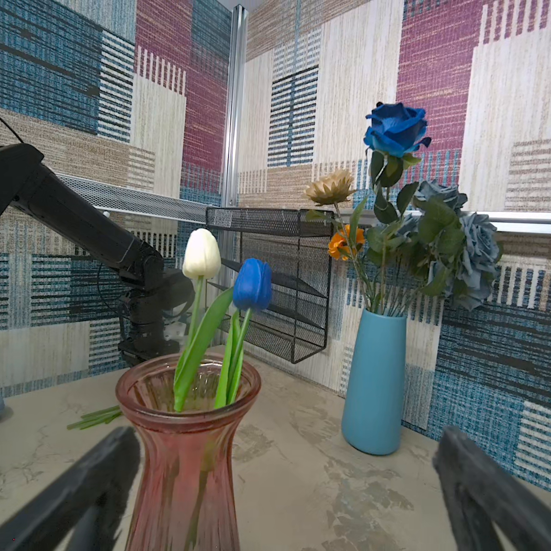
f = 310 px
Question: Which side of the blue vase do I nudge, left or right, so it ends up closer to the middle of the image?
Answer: Right

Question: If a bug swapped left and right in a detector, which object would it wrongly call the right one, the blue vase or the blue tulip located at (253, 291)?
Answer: The blue tulip

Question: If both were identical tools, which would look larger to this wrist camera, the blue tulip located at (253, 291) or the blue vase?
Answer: The blue tulip

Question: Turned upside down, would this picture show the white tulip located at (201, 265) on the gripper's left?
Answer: No

